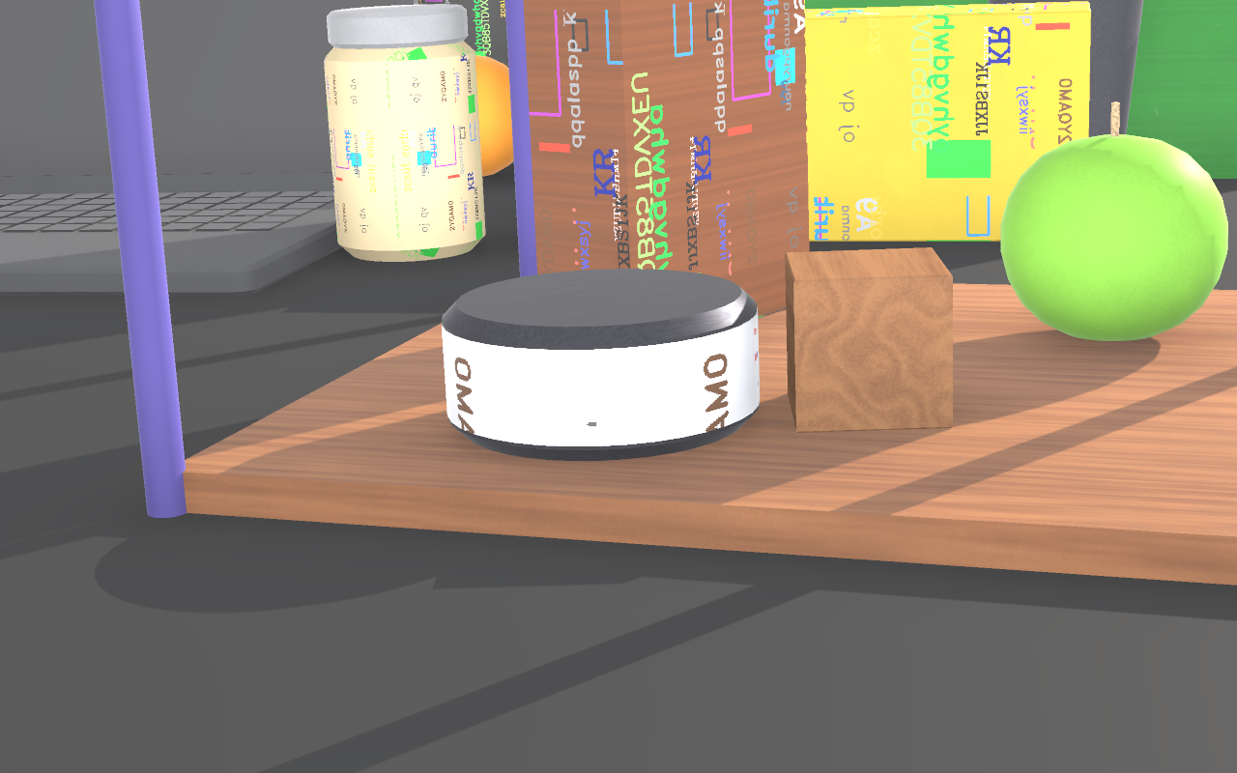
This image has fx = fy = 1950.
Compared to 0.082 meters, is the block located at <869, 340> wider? No
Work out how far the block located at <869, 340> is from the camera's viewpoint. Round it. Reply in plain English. Maybe 0.51 meters.
